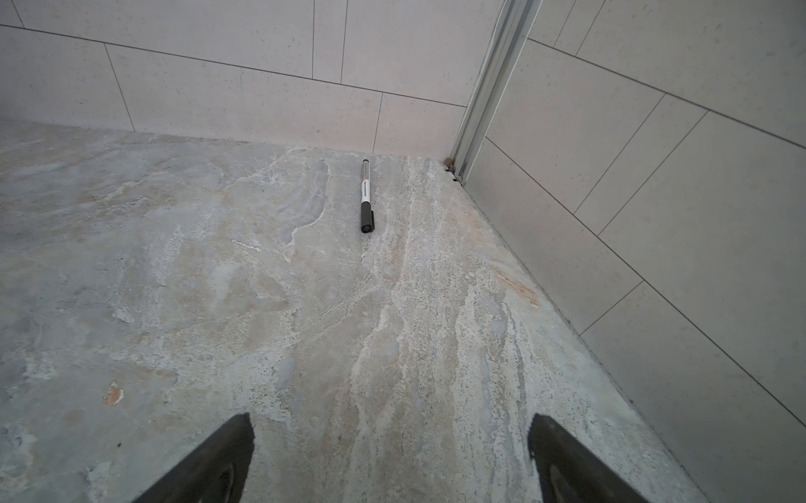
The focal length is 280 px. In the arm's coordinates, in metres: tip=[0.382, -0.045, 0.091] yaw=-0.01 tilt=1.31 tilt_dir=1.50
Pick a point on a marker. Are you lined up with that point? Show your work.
Marker: pixel (367, 215)
Where the gripper would land, going straight down: (358, 490)
Gap right in the image ≈ -0.008 m (as if seen from straight overhead; perspective puts the point's pixel right of the landing spot)
Gap up in the image ≈ 0.223 m
Image right, in the arm's axes = (cos(yaw), sin(yaw)) = (cos(-0.01), sin(-0.01)) = (1.000, -0.010)
Image up, in the arm's axes = (-sin(yaw), cos(yaw)) = (0.010, 1.000)
Move = gap right · image right + gap up · image up = -0.008 · (1.000, -0.010) + 0.223 · (0.010, 1.000) = (-0.006, 0.223) m
New position = tip + move = (0.382, -0.045) + (-0.006, 0.223) = (0.376, 0.178) m
Distance to move = √((-0.006)² + 0.223²) = 0.223 m
Lined up (within 0.02 m)? 0.223 ≥ 0.02, so no
